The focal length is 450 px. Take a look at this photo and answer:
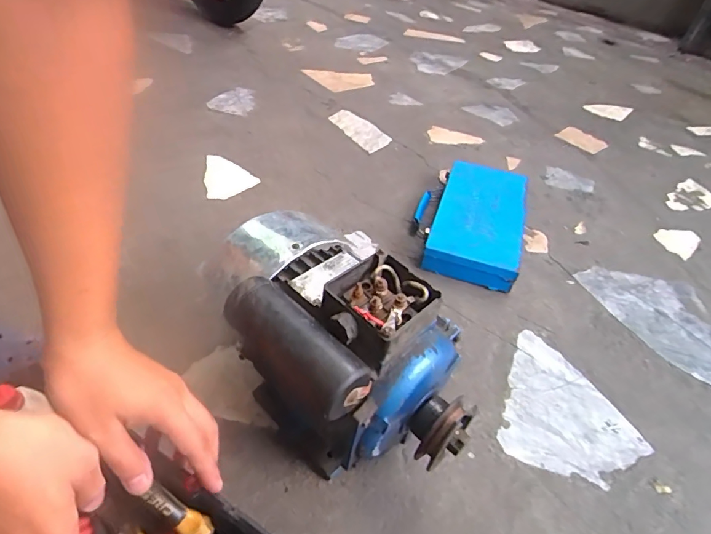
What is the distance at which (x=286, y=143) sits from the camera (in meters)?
1.044

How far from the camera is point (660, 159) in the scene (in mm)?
1134

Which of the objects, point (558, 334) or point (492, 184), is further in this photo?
point (492, 184)

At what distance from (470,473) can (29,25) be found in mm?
542

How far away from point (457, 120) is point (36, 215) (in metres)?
1.093

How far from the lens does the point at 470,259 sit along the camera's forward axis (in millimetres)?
693

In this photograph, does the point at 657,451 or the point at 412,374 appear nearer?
the point at 412,374

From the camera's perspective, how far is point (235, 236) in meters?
0.503

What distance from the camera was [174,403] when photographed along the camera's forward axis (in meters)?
0.349

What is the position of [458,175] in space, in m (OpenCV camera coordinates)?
(0.197, -0.176, 0.862)

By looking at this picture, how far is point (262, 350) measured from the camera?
15.91 inches

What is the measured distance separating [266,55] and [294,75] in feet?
0.508

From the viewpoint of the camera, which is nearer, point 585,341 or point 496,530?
point 496,530

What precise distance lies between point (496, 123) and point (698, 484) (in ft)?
3.126

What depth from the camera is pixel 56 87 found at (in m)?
0.261

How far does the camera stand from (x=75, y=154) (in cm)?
28.1

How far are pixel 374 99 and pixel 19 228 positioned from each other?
3.546 ft

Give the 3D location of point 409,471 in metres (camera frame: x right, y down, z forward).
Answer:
(0.061, 0.228, 0.501)

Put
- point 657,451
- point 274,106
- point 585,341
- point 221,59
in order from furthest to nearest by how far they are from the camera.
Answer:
1. point 221,59
2. point 274,106
3. point 585,341
4. point 657,451

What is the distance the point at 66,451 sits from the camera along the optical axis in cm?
30.2

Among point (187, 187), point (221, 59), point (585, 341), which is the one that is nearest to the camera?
point (585, 341)

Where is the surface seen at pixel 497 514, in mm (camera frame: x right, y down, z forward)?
(150, 262, 476)

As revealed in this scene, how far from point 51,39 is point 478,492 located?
53.5 cm
